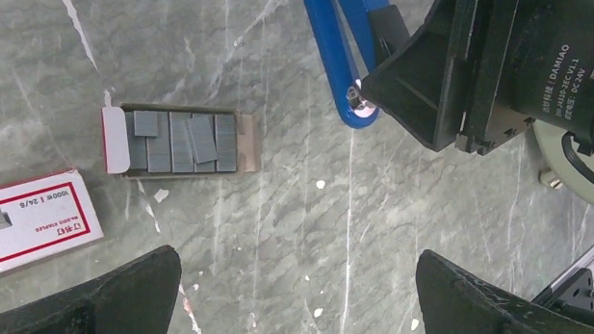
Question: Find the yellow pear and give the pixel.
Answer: not in frame

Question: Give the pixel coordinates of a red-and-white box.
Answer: 2,227

